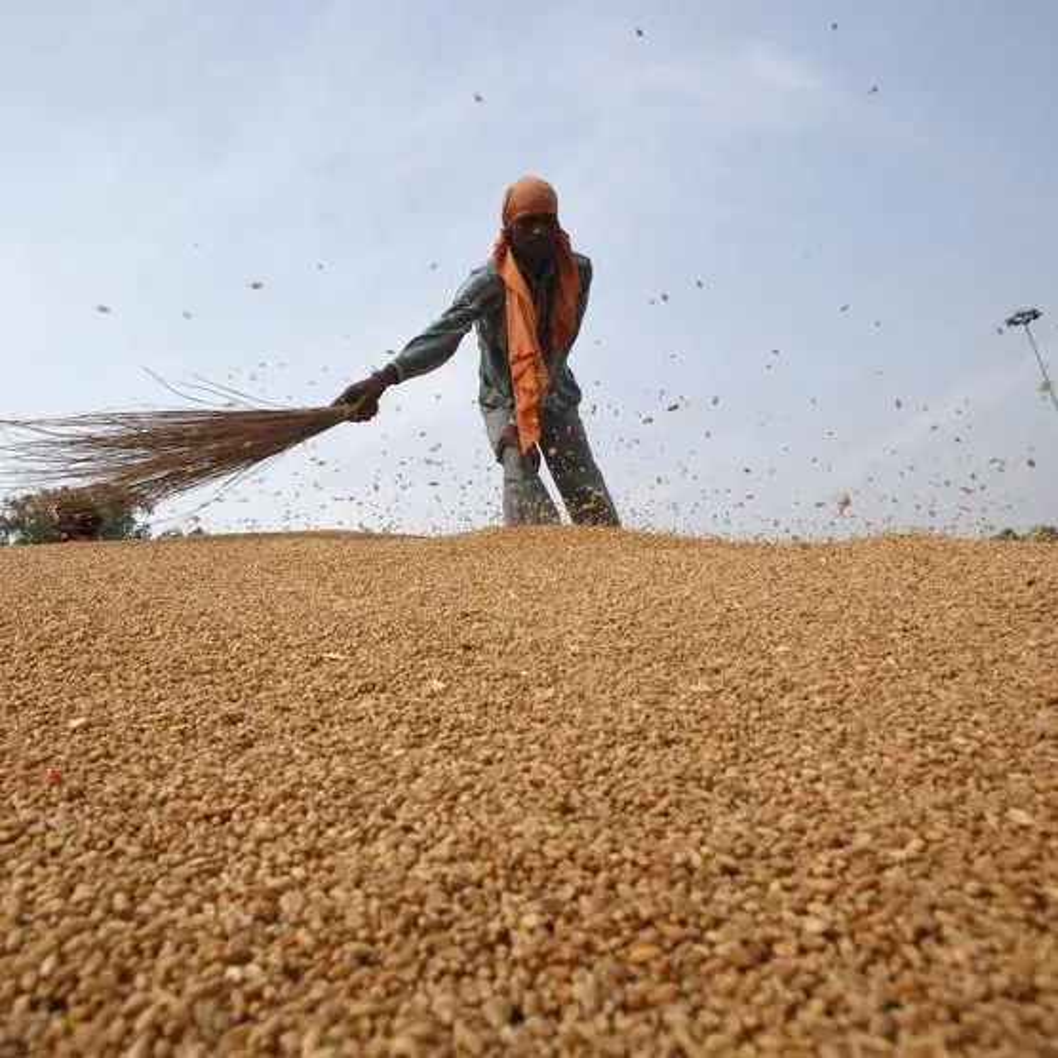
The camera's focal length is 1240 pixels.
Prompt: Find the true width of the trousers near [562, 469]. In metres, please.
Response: 0.4 m

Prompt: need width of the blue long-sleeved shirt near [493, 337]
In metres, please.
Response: 0.6 m

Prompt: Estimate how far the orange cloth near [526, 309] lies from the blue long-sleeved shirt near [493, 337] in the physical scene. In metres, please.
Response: 0.3 m

